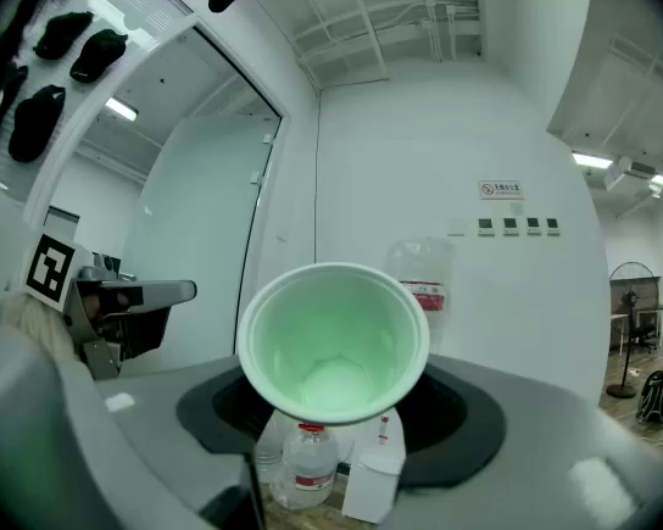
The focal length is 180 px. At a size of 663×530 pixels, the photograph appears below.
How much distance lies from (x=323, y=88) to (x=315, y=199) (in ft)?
5.12

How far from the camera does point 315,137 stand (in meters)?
1.38

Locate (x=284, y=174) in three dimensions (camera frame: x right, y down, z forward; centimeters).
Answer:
(-33.1, -63.0, 118.3)

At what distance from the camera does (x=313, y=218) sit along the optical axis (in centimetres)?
119.3

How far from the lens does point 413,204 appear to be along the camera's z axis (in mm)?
954

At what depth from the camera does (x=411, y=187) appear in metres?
0.98

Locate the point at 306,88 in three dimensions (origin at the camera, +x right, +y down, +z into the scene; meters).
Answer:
(-0.252, -1.724, 1.354)

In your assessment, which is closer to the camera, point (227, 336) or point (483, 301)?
point (483, 301)

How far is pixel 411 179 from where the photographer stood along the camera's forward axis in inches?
38.81

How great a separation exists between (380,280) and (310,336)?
0.176 ft

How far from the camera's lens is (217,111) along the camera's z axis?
42.62 inches

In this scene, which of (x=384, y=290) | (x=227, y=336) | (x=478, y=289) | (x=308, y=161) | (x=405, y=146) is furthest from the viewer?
(x=308, y=161)

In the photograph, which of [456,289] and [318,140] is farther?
[318,140]

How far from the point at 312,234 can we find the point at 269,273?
14.37 inches

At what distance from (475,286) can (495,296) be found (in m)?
0.11

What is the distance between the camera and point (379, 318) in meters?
0.10

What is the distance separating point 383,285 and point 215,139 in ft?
5.16

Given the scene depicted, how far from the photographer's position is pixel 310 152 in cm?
135.4

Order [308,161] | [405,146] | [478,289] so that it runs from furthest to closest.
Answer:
[308,161]
[405,146]
[478,289]

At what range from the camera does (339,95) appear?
1.43m

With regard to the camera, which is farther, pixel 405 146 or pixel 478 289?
pixel 405 146

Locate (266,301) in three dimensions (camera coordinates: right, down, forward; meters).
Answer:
(-0.035, 0.020, 0.095)

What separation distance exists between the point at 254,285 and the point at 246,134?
1.08 m
